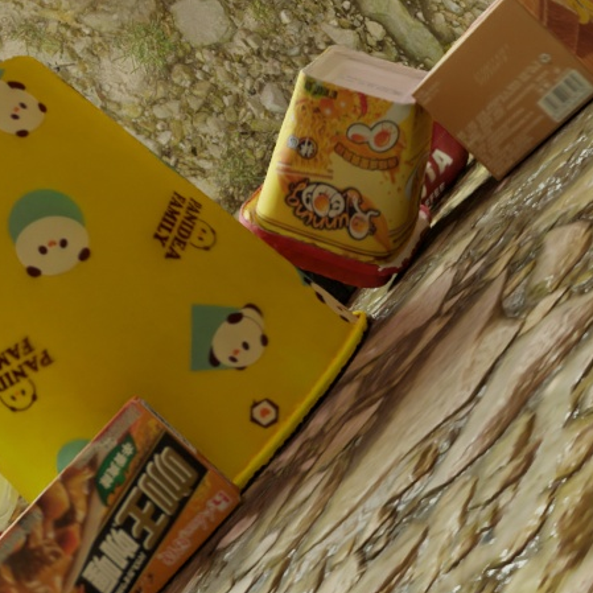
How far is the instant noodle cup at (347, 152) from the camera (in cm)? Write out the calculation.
Endpoints: (400, 64), (309, 272)
Real size ≈ 14.8 cm
Size in pixels = √((400 − 309)² + (272 − 64)²) = 227 px
Focal length ≈ 1210 px
Distance = focal length × real size / size in pixels = 1210 × 14.8 / 227 = 78.9 cm
